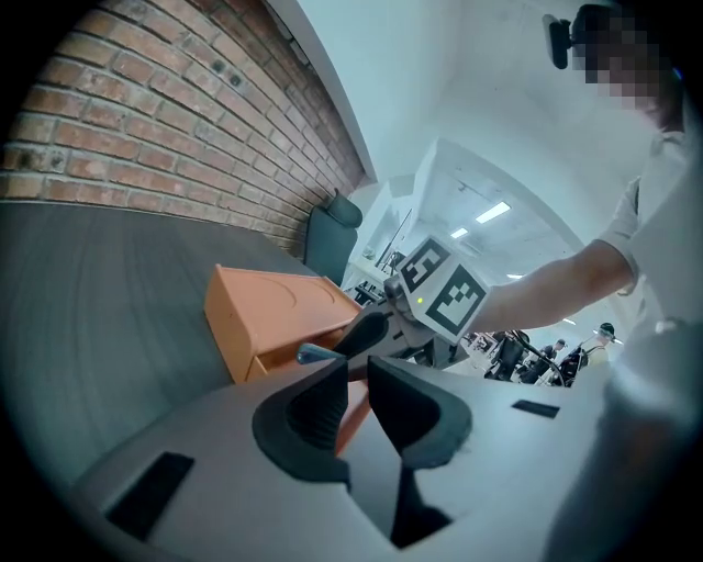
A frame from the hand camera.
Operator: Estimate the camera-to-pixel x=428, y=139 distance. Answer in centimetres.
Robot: 99.3cm
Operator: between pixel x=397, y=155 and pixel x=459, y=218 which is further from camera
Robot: Pixel x=459, y=218
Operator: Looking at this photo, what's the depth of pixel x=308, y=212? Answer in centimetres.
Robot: 89.8cm
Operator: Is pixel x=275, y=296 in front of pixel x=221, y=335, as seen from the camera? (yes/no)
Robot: No
